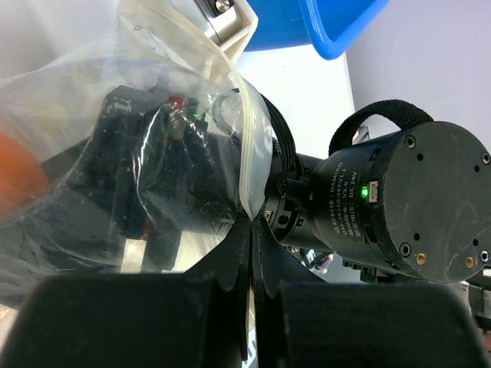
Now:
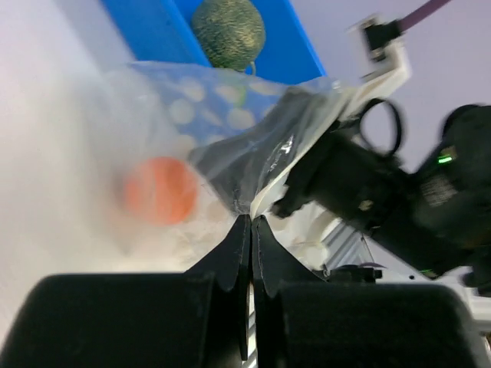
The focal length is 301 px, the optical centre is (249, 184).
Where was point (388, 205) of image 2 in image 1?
moved
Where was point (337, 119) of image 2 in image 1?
moved
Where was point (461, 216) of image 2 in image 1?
moved
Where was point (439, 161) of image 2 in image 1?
moved
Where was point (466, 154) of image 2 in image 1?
moved
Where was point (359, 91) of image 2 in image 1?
moved
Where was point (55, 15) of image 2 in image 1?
out of view
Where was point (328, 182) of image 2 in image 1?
moved
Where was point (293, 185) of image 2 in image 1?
moved
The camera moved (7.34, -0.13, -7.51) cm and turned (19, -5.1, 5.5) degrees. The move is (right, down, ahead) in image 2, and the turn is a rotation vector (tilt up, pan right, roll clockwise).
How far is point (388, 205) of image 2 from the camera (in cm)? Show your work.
Match in image 1: it moved, so can't triangulate
Estimated depth: about 19.5 cm
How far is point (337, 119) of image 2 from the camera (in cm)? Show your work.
Match in image 1: it moved, so can't triangulate
Estimated depth: about 19.4 cm
